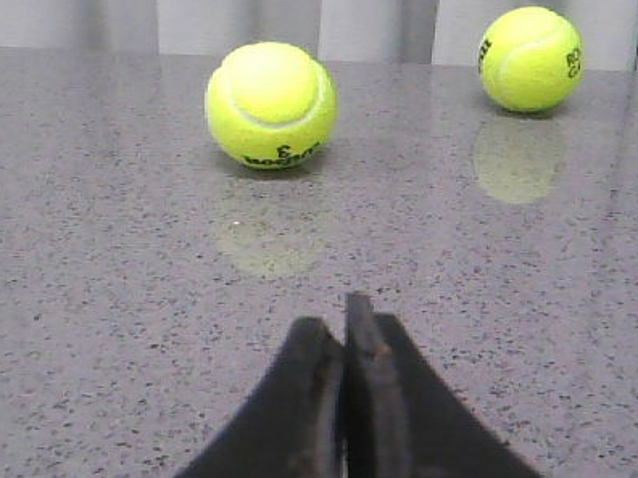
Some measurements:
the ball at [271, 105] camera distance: 370 mm
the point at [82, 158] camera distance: 417 mm
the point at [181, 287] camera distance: 301 mm
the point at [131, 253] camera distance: 326 mm
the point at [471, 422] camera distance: 88 mm
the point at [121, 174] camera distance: 398 mm
